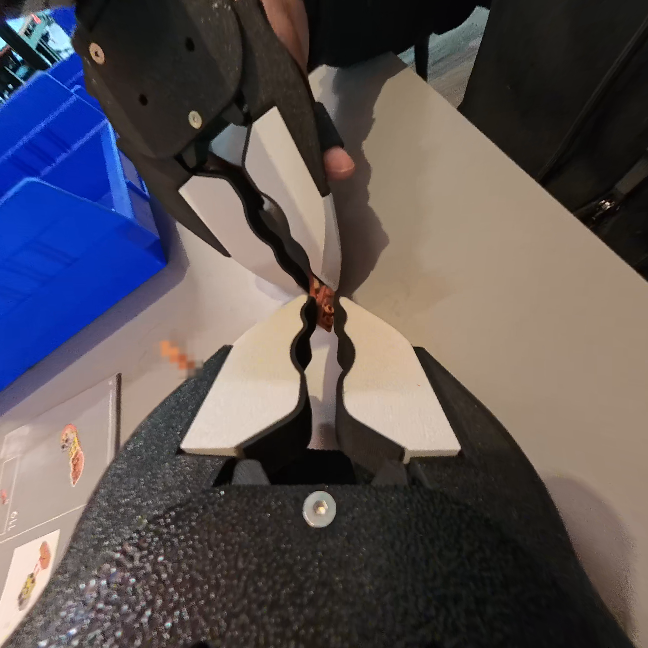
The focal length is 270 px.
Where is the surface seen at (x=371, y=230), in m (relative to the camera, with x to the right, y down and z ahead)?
(0.033, -0.065, 0.189)

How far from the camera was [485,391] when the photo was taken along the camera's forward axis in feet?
0.430

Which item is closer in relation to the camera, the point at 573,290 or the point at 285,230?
the point at 573,290

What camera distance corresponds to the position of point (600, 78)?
134mm

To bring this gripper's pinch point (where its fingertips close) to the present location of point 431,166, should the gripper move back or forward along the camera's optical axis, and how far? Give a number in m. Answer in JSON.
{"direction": "forward", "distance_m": 0.050}

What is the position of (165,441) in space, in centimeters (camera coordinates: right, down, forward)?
(-3.7, 2.8, 6.4)

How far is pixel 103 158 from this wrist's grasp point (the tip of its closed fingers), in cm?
35.9

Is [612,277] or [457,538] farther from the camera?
[612,277]

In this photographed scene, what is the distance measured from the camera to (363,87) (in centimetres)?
25.1

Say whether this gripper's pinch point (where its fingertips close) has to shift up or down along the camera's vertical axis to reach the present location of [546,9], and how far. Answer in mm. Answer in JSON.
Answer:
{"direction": "up", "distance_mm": 169}

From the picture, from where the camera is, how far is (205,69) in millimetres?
108

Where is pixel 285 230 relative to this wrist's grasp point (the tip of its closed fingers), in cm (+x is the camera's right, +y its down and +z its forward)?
(-2.9, -6.2, 7.1)

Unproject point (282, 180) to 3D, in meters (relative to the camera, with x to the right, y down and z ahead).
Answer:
(-0.020, -0.069, 0.130)

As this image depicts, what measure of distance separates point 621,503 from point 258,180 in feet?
0.659

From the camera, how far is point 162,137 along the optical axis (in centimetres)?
12.3

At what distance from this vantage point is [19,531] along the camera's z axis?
192mm

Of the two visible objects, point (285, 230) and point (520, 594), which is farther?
point (285, 230)

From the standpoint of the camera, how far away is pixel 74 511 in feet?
0.597

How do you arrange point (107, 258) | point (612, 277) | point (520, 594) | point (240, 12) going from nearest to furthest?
point (520, 594) < point (240, 12) < point (612, 277) < point (107, 258)

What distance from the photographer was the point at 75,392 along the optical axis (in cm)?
23.0

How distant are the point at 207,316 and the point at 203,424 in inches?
6.27

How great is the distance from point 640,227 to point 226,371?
19.9cm

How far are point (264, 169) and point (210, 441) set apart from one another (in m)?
0.119

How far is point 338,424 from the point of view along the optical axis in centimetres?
7.3

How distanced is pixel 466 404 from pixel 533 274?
11.1 centimetres

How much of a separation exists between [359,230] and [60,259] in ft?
0.721

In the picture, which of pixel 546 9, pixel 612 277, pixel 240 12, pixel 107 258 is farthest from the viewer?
pixel 107 258
